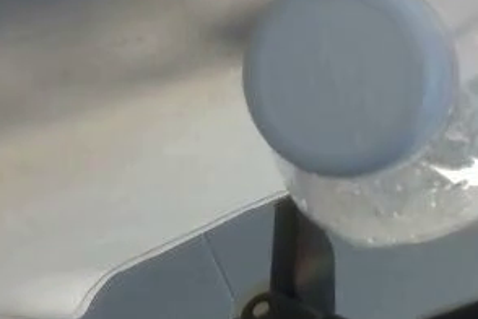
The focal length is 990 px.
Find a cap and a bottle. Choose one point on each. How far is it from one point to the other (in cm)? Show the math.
Cap: pixel (350, 62), depth ≈ 15.0 cm
Bottle: pixel (400, 70), depth ≈ 14.9 cm
Gap in the image plane ≈ 0.8 cm
Depth gap = 15.0 - 14.9 = 0.1 cm
Total distance = √(gap in the image plane² + depth gap²) = √(0.8² + 0.1²) = 0.8 cm
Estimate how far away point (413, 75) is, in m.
0.149
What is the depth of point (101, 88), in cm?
22.9
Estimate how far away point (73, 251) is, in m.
0.506
